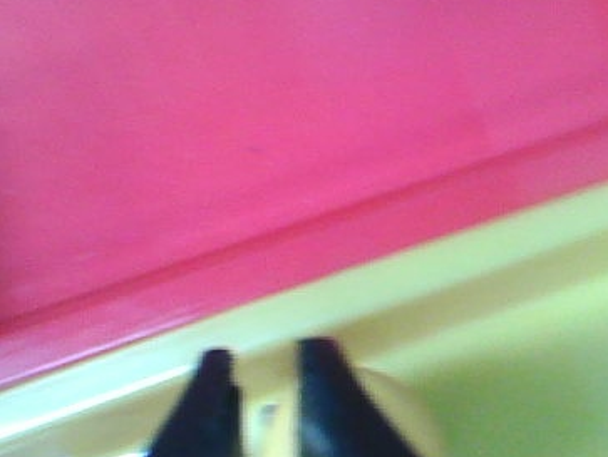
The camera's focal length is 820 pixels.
- camera range to point <119, 226>: 266 mm
- deeper of point <307, 402> and point <548, 295>: point <548, 295>
- farther from camera (point <439, 312> vs point <226, 377>): point <439, 312>
